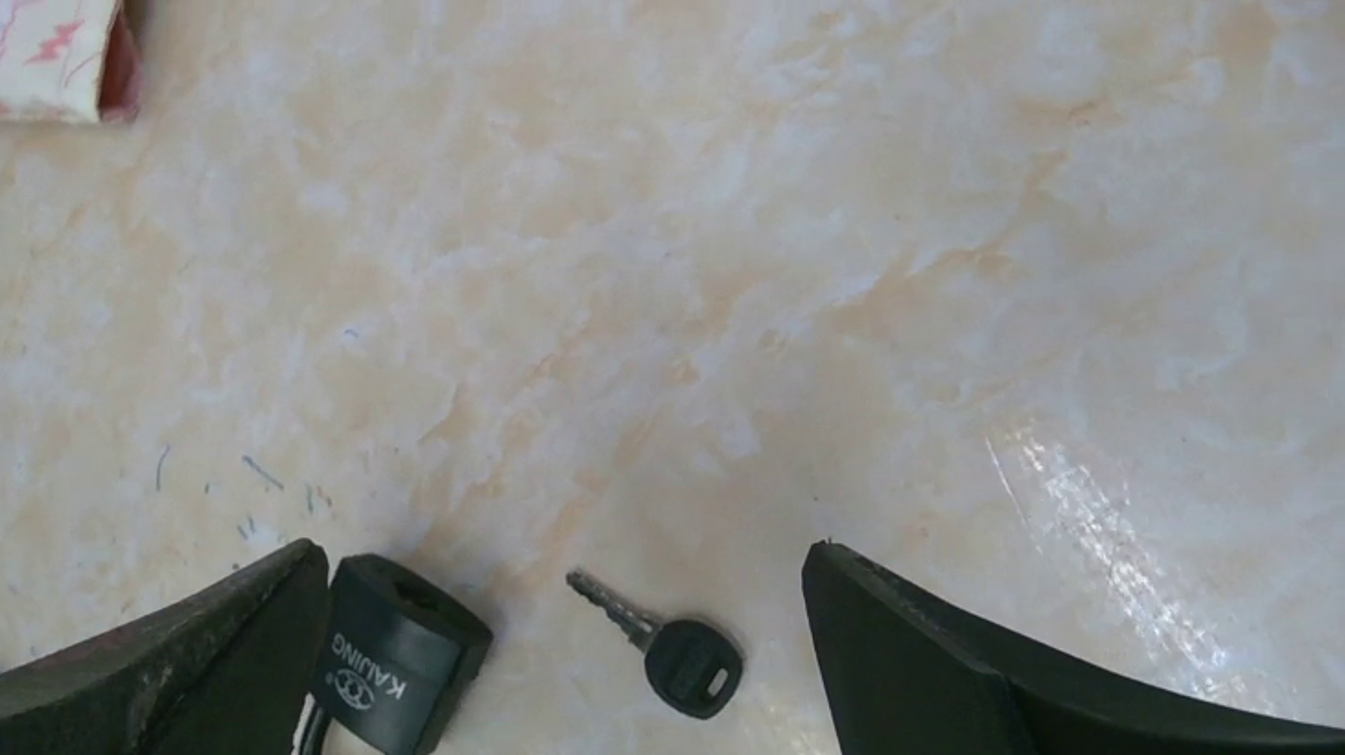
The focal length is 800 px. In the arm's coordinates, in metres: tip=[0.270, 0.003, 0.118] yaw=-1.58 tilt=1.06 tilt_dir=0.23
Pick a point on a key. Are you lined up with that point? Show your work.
Key: pixel (693, 662)
Where the gripper would land, going straight down: (711, 560)
Gap right in the image ≈ -0.005 m
Gap up in the image ≈ -0.030 m
Image right, in the arm's axes = (cos(yaw), sin(yaw)) = (cos(-1.58), sin(-1.58)) = (-0.009, -1.000)
Image up, in the arm's axes = (-sin(yaw), cos(yaw)) = (1.000, -0.009)
Move = gap right × image right + gap up × image up = -0.005 × (-0.009, -1.000) + (-0.030) × (1.000, -0.009) = (-0.030, 0.005) m
New position = tip + move = (0.270, 0.003) + (-0.030, 0.005) = (0.240, 0.008) m
Length of the move = √((-0.030)² + 0.005²) = 0.030 m
Lined up (within 0.02 m)? 0.030 ≥ 0.02, so no
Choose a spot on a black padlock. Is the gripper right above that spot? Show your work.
Black padlock: pixel (406, 643)
Where the gripper would land, going straight down: (711, 560)
Gap right in the image ≈ -0.091 m
Gap up in the image ≈ -0.027 m
Image right, in the arm's axes = (cos(yaw), sin(yaw)) = (cos(-1.58), sin(-1.58)) = (-0.009, -1.000)
Image up, in the arm's axes = (-sin(yaw), cos(yaw)) = (1.000, -0.009)
Move = gap right × image right + gap up × image up = -0.091 × (-0.009, -1.000) + (-0.027) × (1.000, -0.009) = (-0.026, 0.091) m
New position = tip + move = (0.270, 0.003) + (-0.026, 0.091) = (0.244, 0.094) m
Length of the move = √((-0.026)² + 0.091²) = 0.095 m
Lined up (within 0.02 m)? 0.095 ≥ 0.02, so no
